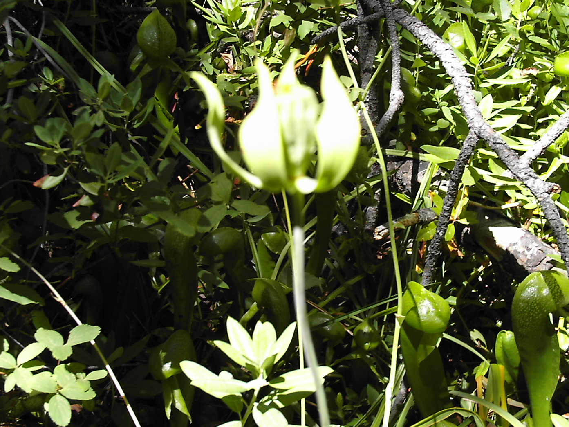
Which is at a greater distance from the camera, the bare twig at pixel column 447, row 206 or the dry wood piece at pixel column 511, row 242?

The farther one is the dry wood piece.

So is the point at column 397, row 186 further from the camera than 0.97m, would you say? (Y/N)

Y.

